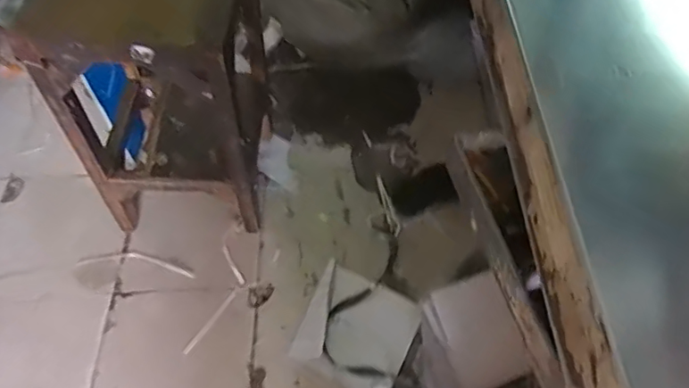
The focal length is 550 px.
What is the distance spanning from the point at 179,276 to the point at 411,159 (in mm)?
591

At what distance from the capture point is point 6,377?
109.5cm

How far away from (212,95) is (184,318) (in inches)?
20.39

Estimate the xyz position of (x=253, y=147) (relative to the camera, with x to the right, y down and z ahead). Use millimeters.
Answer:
(-182, -96, 1126)

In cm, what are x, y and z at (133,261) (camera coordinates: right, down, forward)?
(-44.4, 14.0, 122.5)

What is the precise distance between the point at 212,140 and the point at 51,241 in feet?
1.643

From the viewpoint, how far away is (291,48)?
4.842 ft

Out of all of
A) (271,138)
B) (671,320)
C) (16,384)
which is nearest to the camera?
(671,320)

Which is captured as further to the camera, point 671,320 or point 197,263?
point 197,263

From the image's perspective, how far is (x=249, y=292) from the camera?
46.88 inches

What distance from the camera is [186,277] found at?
3.971 feet

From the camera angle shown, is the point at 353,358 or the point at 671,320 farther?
the point at 353,358

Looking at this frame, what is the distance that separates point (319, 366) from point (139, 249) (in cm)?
46.7

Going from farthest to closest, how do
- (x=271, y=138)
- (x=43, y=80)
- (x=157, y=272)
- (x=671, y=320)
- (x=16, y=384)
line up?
1. (x=271, y=138)
2. (x=157, y=272)
3. (x=16, y=384)
4. (x=43, y=80)
5. (x=671, y=320)

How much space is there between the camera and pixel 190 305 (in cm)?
118.4

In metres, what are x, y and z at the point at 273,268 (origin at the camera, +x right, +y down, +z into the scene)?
(-0.149, 0.158, 1.216)

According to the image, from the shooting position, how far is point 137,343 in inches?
45.13

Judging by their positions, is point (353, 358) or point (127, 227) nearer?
point (353, 358)

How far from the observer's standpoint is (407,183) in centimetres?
133.5

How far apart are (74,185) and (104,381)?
447mm

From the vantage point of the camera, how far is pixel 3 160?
135.3cm

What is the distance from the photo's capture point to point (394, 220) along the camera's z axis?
1.246 m

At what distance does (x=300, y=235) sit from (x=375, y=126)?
1.125 ft
